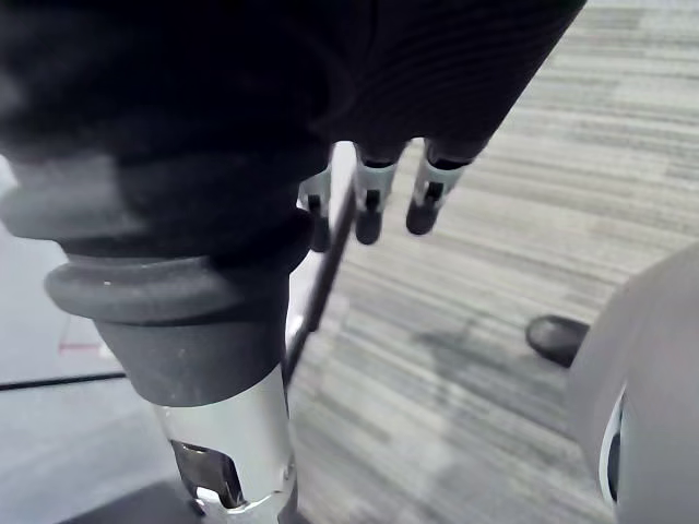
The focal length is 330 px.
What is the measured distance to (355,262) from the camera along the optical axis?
721 mm

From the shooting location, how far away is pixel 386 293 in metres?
0.675

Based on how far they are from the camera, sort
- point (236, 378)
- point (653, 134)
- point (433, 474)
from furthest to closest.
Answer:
point (433, 474) > point (653, 134) > point (236, 378)

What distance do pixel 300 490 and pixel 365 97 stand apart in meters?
0.857

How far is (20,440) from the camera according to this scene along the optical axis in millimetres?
359

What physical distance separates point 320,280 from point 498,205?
0.380m

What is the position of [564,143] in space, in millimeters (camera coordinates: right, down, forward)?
(347, -207, 521)

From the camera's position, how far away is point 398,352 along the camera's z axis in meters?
0.649

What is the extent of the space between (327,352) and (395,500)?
30.8 centimetres

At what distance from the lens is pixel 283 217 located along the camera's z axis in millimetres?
61

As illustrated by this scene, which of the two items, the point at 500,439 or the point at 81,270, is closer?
the point at 81,270

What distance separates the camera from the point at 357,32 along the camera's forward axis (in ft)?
0.162

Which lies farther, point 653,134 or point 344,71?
point 653,134

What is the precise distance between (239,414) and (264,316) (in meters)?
0.028

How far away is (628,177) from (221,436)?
2.036 feet

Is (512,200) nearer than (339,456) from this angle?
Yes

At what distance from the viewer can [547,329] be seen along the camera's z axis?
0.514 m

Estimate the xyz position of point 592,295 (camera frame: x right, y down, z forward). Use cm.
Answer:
(36.5, 3.0, 48.6)

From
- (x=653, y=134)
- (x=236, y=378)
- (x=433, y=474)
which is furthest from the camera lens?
(x=433, y=474)

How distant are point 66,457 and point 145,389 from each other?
0.497m

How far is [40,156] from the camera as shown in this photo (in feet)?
0.143

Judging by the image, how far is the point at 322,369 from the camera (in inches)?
29.18

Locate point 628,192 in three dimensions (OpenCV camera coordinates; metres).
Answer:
(0.411, -0.118, 0.476)
